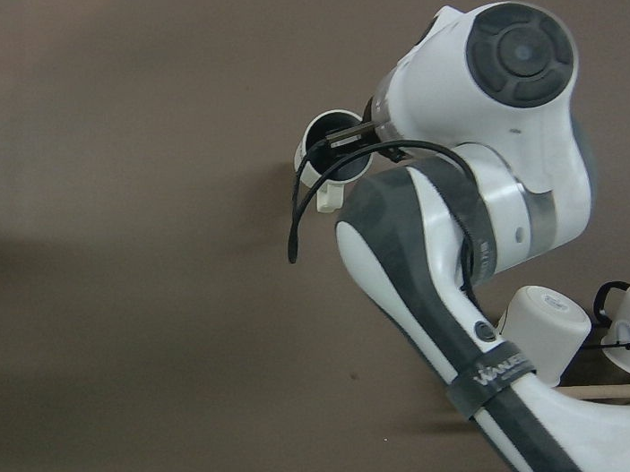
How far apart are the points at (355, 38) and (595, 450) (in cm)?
67.6
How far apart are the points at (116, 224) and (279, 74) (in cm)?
31.5
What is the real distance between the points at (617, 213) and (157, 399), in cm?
68.4
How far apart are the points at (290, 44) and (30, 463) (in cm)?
68.1
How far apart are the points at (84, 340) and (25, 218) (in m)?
0.190
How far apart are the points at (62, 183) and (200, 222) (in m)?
0.203
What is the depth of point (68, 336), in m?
0.843
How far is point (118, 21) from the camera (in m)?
0.887
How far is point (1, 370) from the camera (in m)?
0.835
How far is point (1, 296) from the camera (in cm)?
84.4
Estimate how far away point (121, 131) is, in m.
0.875
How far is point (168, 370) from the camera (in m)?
0.838
